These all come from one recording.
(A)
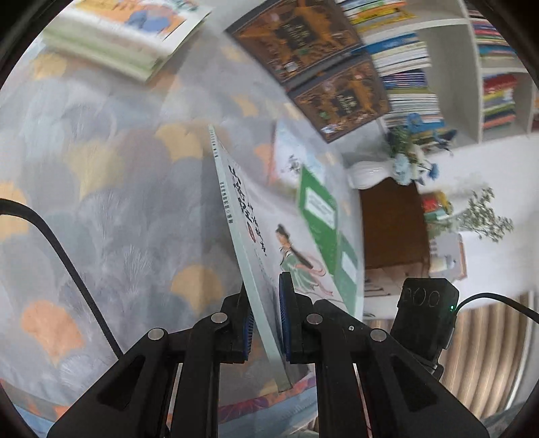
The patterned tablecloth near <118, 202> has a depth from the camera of 132 mm.
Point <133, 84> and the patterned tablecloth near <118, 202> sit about 129 mm from each other.
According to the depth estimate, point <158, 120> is 166 mm from the camera.
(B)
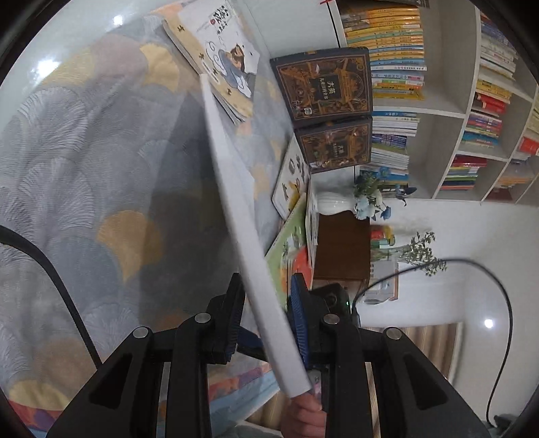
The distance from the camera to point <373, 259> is 1114 mm.
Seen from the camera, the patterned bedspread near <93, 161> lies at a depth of 88 mm.
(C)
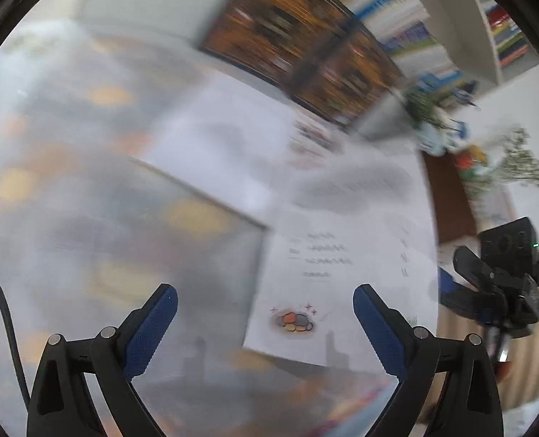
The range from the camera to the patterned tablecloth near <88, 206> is 142 mm.
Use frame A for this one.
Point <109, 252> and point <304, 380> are 338 mm apart.
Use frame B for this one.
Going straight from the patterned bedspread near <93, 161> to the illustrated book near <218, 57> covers 200 mm.
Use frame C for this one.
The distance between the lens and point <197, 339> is 165 mm.
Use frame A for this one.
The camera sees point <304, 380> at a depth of 273 mm.
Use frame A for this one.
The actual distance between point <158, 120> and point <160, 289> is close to 159 mm.
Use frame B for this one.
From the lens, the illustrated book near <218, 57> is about 194 mm away.
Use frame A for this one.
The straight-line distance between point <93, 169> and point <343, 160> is 680 mm.
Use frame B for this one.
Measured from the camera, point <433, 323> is 1384 mm away.
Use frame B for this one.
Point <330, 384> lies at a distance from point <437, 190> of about 972 mm.
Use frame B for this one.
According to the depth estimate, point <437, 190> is 684 mm from the camera.
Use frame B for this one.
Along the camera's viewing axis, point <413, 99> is 434 mm out.
